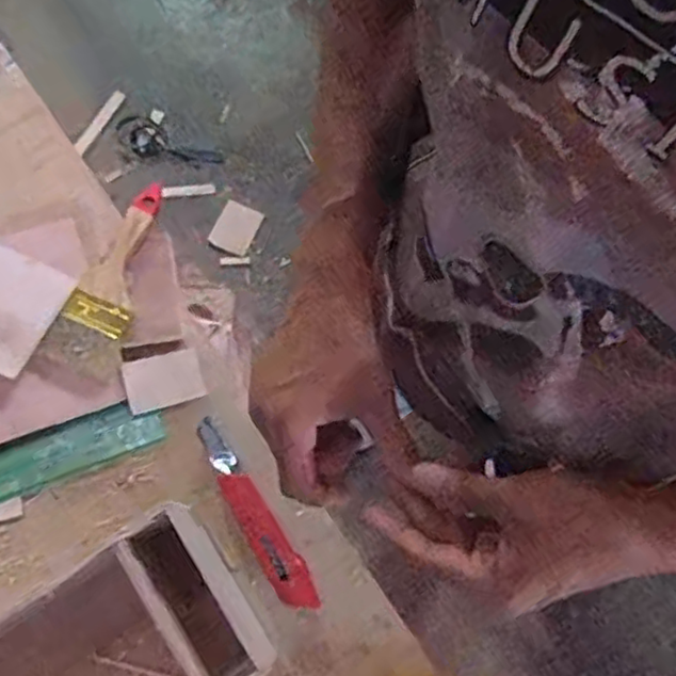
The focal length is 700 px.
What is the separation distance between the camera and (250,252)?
60.75 inches

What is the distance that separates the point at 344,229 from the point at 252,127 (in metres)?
1.304

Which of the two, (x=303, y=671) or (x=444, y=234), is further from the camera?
(x=303, y=671)

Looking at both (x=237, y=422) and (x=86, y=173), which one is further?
(x=86, y=173)

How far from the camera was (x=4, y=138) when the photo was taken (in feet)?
2.373

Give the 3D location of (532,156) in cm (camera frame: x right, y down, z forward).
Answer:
(7.5, -7.0, 26.8)

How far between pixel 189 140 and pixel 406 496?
140.5cm

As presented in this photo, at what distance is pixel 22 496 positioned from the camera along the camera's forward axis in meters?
0.606

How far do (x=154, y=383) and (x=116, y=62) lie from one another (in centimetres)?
139.1

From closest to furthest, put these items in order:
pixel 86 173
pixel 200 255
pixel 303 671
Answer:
pixel 303 671 < pixel 86 173 < pixel 200 255

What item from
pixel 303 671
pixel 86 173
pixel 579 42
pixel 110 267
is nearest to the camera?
pixel 579 42

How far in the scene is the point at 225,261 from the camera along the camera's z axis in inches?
60.09

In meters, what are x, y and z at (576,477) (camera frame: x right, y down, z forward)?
(0.125, 0.073, 0.366)

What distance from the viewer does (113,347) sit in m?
0.627

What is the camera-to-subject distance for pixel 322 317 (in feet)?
1.316

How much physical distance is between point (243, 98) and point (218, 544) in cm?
130.4

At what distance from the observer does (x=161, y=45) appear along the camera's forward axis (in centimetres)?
172.0

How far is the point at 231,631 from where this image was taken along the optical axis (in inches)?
22.88

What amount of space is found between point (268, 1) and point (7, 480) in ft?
4.899

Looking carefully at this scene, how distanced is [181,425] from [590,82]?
1.608 feet

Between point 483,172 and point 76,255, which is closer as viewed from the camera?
point 483,172

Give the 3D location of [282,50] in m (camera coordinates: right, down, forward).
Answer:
(-0.136, -0.700, 1.695)

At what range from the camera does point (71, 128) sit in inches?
65.60
